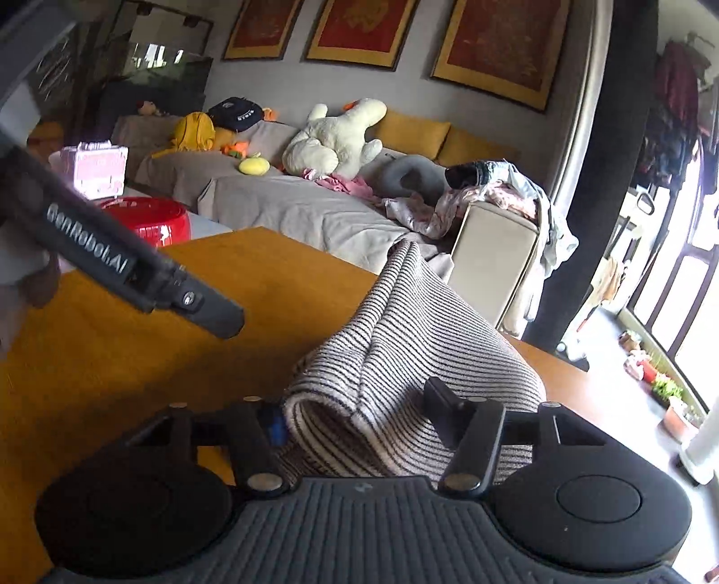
What's the range from the camera to point (296,98)? [feet]
=> 6.4 feet
Say whether point (502,133) sits closer to the lens than the striped knit garment @ (405,342) does. Reply YES or NO.
=> NO
